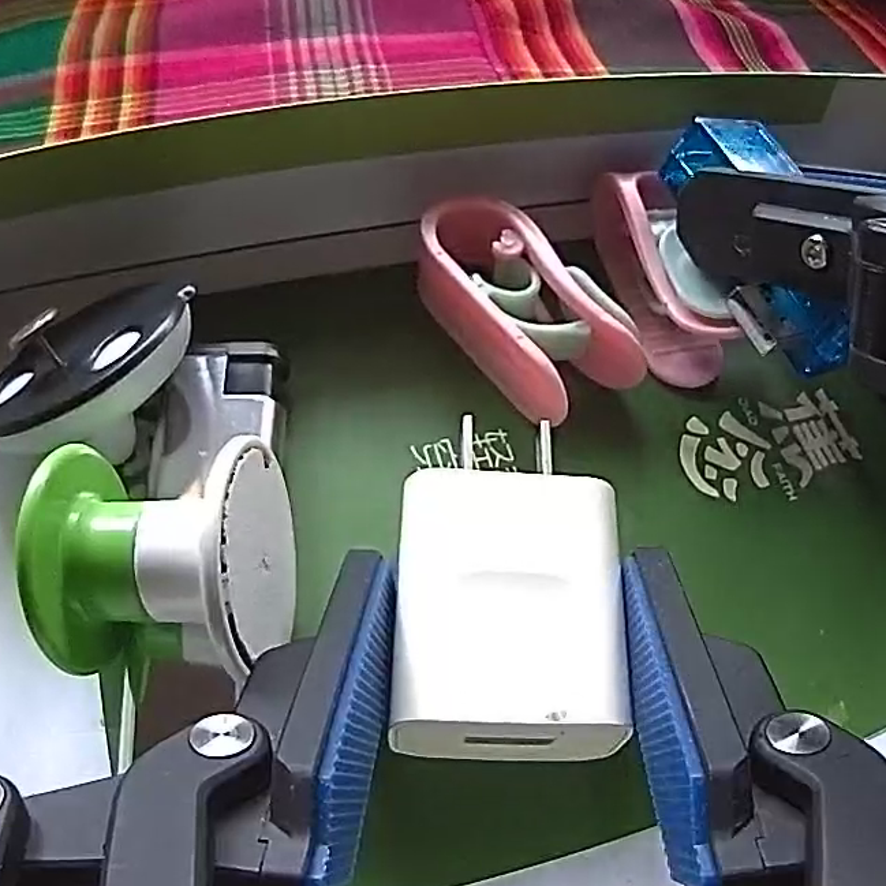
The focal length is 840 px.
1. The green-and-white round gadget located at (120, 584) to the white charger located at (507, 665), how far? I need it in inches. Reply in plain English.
The distance of the green-and-white round gadget located at (120, 584) from the white charger located at (507, 665) is about 2.0 inches.
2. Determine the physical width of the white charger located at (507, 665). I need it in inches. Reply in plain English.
The white charger located at (507, 665) has a width of 1.2 inches.
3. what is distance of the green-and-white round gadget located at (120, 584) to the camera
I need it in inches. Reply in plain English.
The camera is separated from the green-and-white round gadget located at (120, 584) by 3.9 inches.
